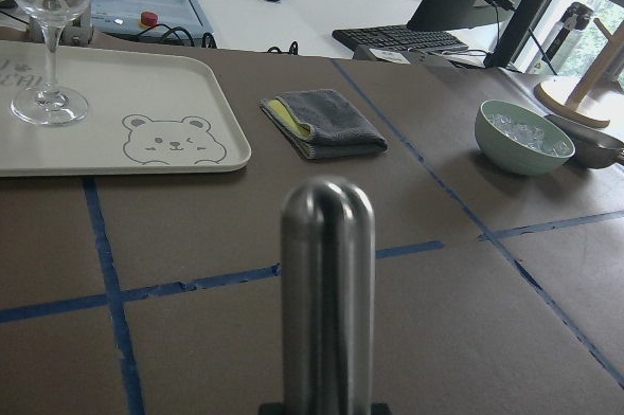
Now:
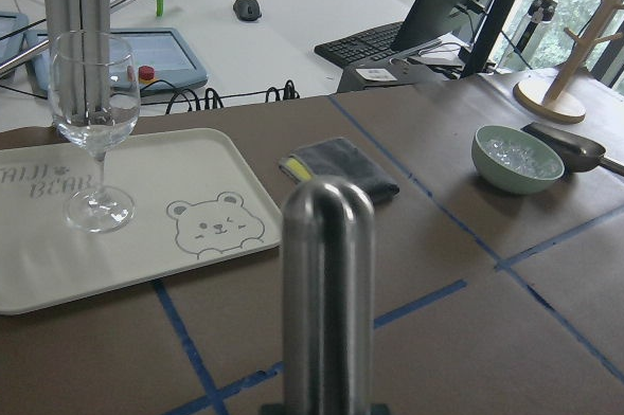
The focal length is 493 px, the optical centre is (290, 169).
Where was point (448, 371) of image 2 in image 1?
[402, 322]
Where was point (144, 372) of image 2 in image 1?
[45, 256]
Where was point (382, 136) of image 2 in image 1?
[382, 102]
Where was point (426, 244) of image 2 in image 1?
[406, 202]
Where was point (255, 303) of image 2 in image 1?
[195, 218]
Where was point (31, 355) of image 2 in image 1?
out of view
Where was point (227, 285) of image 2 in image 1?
[168, 196]
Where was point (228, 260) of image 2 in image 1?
[176, 175]
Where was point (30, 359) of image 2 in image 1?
out of view
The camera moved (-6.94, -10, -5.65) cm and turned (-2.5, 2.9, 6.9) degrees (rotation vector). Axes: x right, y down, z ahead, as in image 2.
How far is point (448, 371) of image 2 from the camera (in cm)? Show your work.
Match in image 1: (402, 322)
Lens distortion: small
With the camera's turn undone = (402, 322) rotated by (2.5, -2.9, -6.9) degrees = (391, 285)
Parallax in y = 285 - 371 = -86 px
Pixels from centre = 285 - 169 = 116 px
Depth = (focal length · move down - pixels from centre · move ahead) / parallax = (493 · (-10) - 116 · (-5.65)) / (-86) = (-4930 - (-655.4)) / (-86) = -4274.6 / (-86) = 49.7 cm
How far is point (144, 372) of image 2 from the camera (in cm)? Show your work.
Match in image 1: (45, 256)
Lens distortion: small
With the camera's turn undone = (45, 256) rotated by (2.5, -2.9, -6.9) degrees = (27, 267)
Parallax in x = 27 - 144 = -117 px
Pixels from centre = 27 - 290 = -263 px
Depth = (focal length · move right - pixels from centre · move ahead) / parallax = (493 · (-6.94) - (-263) · (-5.65)) / (-117) = (-3421.42 - 1485.95) / (-117) = -4907.37 / (-117) = 41.9 cm
